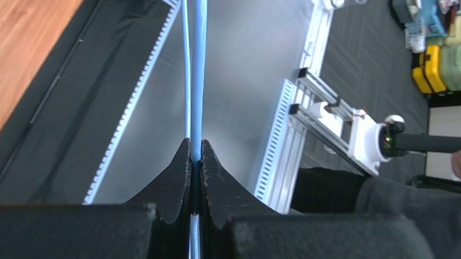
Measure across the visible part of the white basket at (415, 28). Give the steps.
True size ≈ 32.6 cm
Edges: (414, 22), (416, 52)
Size in the image = √((416 − 414)² + (52 − 22)²) = 30 px
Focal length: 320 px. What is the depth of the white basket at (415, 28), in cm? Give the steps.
Depth = focal length × true size / size in the image = 320 × 32.6 / 30 = 347.7 cm
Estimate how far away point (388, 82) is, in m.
3.105
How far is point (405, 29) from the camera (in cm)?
345.1
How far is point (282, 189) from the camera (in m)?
0.752
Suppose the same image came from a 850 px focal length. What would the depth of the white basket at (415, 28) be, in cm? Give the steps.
Depth = focal length × true size / size in the image = 850 × 32.6 / 30 = 923.7 cm
